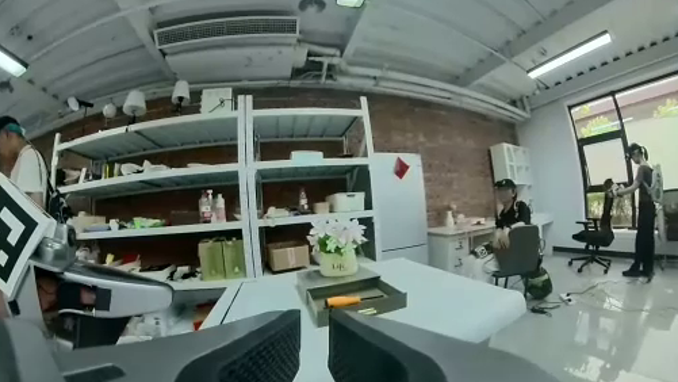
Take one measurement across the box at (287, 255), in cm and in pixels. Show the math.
Real span ≈ 31.0 cm
Opposite edges: (267, 258), (308, 253)
Span in the image = √((308 - 267)² + (258 - 253)²) = 41 px
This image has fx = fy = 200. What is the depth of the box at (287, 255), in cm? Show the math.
Depth = focal length · real span / span in the image = 200 · 31.0 / 41 = 151.2 cm
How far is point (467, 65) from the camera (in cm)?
210.2
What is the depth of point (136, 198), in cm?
179.2
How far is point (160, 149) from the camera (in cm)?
180.9
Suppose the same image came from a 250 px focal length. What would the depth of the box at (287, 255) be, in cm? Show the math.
Depth = focal length · real span / span in the image = 250 · 31.0 / 41 = 189.0 cm
